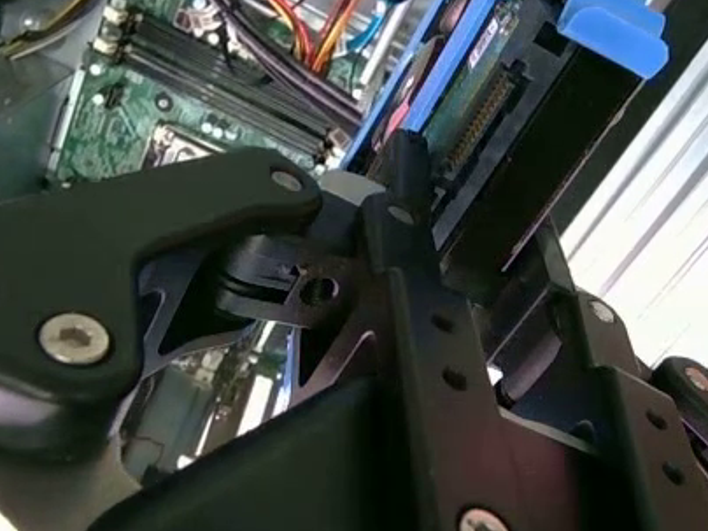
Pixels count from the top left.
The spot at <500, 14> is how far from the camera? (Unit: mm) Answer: 131mm
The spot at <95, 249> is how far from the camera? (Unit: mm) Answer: 82mm
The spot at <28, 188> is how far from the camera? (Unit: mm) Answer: 471mm
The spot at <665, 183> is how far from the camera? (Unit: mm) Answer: 452mm
